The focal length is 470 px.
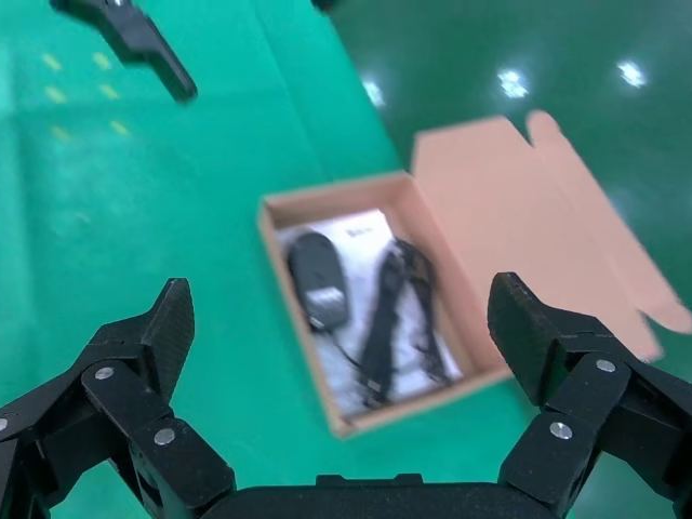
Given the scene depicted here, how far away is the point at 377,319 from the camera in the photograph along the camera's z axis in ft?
1.674

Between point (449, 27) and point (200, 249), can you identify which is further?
point (449, 27)

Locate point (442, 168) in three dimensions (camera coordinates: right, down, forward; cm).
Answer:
(11.1, -10.6, 56.0)

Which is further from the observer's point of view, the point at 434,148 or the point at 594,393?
the point at 434,148

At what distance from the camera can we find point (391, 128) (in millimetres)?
655

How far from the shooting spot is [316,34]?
72.1 cm

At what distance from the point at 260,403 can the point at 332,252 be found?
173 mm

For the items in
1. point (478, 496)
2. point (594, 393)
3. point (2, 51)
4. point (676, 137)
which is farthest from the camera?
point (676, 137)

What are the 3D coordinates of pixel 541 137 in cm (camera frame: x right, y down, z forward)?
(25.1, -15.8, 63.1)

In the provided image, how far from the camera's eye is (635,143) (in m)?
0.669

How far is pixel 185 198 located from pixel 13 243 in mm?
176

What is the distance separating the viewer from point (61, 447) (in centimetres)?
8.7

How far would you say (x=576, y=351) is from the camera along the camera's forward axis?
0.362ft

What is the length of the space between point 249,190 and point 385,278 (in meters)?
0.188

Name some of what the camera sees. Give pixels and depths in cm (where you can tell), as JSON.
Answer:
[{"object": "mouse", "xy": [320, 280], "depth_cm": 49.0}, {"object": "cable", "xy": [383, 316]}]

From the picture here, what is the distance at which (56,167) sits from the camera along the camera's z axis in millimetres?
490

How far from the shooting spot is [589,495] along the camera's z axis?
0.490 metres

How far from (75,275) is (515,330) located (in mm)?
437
